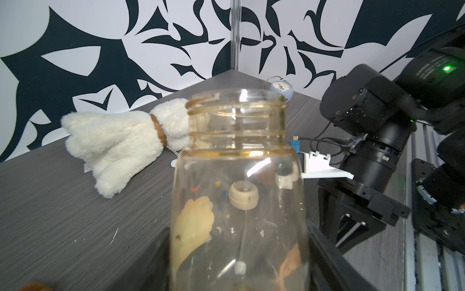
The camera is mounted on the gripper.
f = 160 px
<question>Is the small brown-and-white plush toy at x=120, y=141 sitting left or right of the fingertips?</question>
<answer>left</answer>
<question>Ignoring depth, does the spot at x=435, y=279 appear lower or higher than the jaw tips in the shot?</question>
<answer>lower</answer>
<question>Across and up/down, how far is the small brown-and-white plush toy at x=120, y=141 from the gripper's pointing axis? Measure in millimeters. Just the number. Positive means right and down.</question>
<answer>[-213, 49]</answer>
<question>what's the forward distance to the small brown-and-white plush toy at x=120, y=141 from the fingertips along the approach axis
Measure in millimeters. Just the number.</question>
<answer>200</answer>
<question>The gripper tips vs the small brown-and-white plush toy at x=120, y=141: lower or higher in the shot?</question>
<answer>lower</answer>
